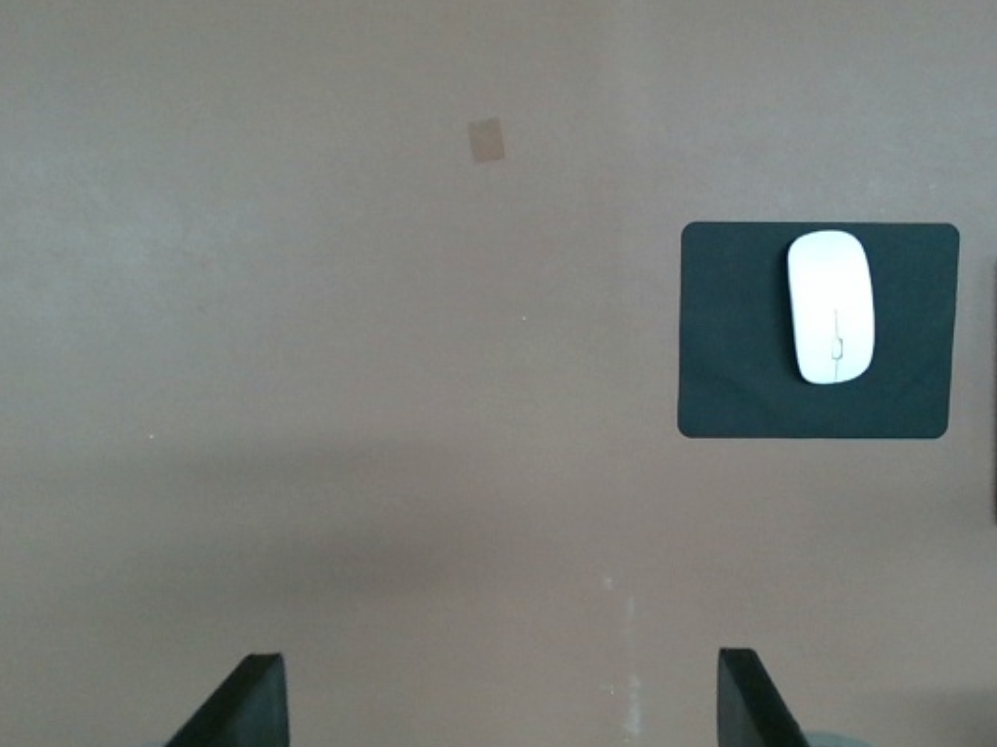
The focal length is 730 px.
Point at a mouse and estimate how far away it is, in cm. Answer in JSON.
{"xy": [828, 258], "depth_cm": 53.1}
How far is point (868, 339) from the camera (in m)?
0.534
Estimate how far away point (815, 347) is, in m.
0.535
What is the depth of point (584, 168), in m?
0.540
